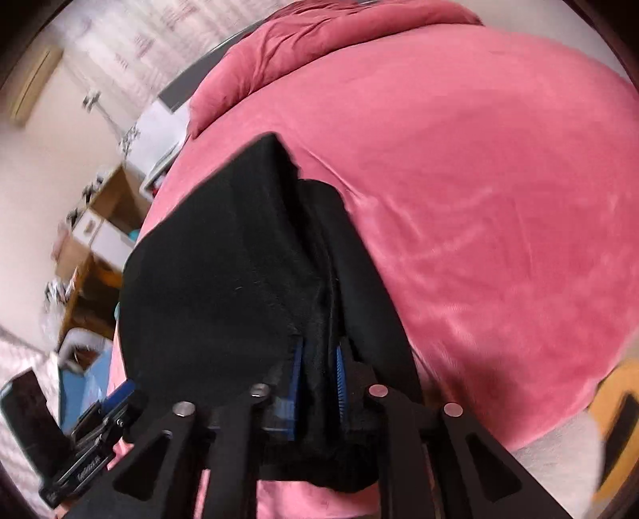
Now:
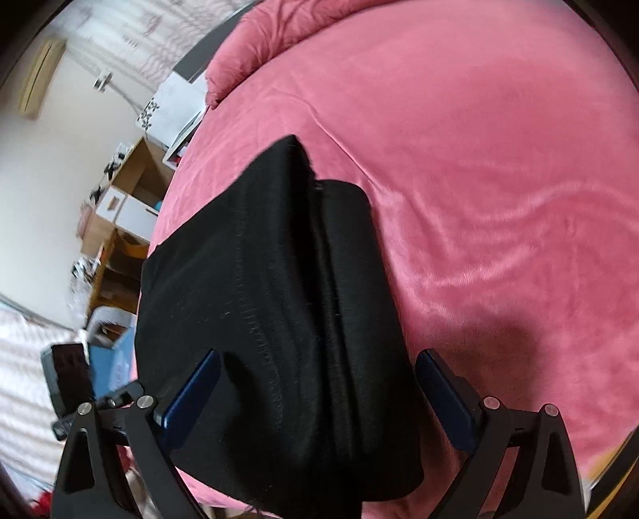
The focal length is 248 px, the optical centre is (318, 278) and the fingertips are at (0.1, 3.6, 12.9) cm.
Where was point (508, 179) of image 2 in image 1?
[462, 178]
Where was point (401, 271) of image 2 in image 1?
[380, 254]
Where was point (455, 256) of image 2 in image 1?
[424, 237]
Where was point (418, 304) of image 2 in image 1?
[397, 276]
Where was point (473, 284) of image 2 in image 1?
[441, 255]
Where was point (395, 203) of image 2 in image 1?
[371, 205]
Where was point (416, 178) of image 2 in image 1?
[387, 184]
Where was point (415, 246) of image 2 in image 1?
[390, 234]
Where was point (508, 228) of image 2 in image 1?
[465, 213]
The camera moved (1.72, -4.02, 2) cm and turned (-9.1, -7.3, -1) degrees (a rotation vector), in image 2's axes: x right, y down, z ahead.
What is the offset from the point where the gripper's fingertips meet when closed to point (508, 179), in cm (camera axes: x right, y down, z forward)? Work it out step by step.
Same point in image 1: (462, 178)
Lens distortion: noticeable, but triangulation still works here
Without the rotation = (462, 178) rotated by (9.1, 7.3, 1) degrees = (526, 119)
Disparity in y = 119 − 179 = -60 px
Pixels from centre = 119 − 278 = -159 px
Depth = (focal length × move down − pixels from centre × move ahead) / disparity = (248 × (-4.02) − (-159) × 2) / (-60) = (-996.96 − (-318)) / (-60) = -678.96 / (-60) = 11.3 cm
Right of the camera ≈ 12.1 cm
Down from the camera ≈ -6.4 cm
From the fingertips = (right, down, depth) − fingertips = (12.1, -6.4, 11.3) − (0.1, 3.6, 12.9) = (12.0, -10.0, -1.6) cm
Would closing now pinch that exact spot? no
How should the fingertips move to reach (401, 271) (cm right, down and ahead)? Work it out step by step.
Same point in image 1: (380, 254)
Lens distortion: small
Without the rotation = (380, 254) rotated by (9.1, 7.3, 1) degrees = (418, 213)
Disparity in y = 213 − 271 = -58 px
Pixels from centre = 213 − 278 = -65 px
Depth = (focal length × move down − pixels from centre × move ahead) / disparity = (248 × (-4.02) − (-65) × 2) / (-58) = (-996.96 − (-130)) / (-58) = -866.96 / (-58) = 14.9 cm
Right of the camera ≈ 5.2 cm
Down from the camera ≈ -0.5 cm
From the fingertips = (right, down, depth) − fingertips = (5.2, -0.5, 14.9) − (0.1, 3.6, 12.9) = (5.1, -4.1, 2.0) cm
Would closing now pinch that exact spot? no
